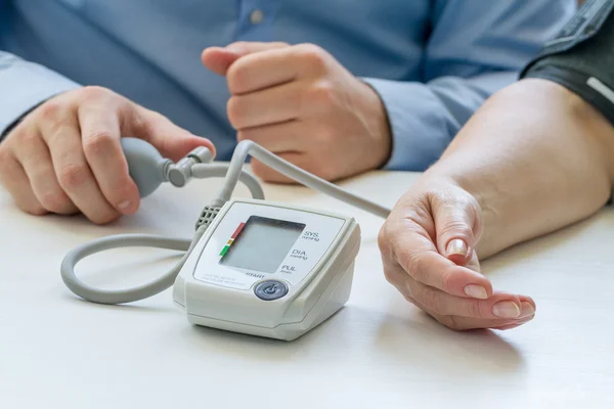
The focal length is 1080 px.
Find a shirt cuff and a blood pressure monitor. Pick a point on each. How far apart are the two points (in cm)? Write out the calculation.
Shirt cuff: at (413, 124), depth: about 89.1 cm
Blood pressure monitor: at (242, 248), depth: about 58.0 cm
Difference in the image plane: about 15.3 cm
Depth difference = 89.1 - 58.0 = 31.1 cm
Straight-line distance = sqrt(difference in the image plane^2 + depth difference^2) = sqrt(15.3^2 + 31.1^2) = 34.7 cm
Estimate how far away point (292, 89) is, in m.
0.817
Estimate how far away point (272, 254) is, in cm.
57.6
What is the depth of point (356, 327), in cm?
57.2
